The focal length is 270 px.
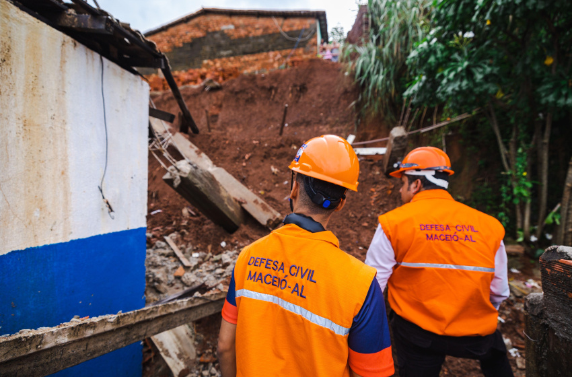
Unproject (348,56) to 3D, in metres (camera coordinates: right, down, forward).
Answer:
(1.80, -3.80, 7.81)

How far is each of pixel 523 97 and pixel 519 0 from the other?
1.60 m

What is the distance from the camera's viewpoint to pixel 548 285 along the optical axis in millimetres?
1223

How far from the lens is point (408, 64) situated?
595 centimetres

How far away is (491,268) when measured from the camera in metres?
1.90

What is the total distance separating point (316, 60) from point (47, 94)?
27.1ft

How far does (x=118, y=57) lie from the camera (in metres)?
2.89

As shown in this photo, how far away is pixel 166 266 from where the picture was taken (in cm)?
390

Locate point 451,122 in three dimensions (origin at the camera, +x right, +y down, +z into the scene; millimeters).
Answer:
(3429, -1376, 5609)

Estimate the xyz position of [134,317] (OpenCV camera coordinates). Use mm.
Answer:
(-1037, 885, 1855)

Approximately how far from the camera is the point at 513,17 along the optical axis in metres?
3.68

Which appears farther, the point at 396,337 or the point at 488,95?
the point at 488,95

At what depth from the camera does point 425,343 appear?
74.6 inches

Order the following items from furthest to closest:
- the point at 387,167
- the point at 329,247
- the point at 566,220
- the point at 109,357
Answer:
1. the point at 387,167
2. the point at 566,220
3. the point at 109,357
4. the point at 329,247

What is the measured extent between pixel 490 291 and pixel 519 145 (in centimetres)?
380

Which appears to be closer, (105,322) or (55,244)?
(105,322)

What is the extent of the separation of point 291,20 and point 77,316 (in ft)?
41.0

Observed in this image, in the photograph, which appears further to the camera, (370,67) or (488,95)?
(370,67)

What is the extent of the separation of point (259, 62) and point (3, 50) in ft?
35.6

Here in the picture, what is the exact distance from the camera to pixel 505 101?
509cm

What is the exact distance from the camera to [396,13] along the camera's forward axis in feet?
21.4

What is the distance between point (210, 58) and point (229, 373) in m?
13.9

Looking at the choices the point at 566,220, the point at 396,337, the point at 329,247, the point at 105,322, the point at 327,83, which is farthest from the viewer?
the point at 327,83
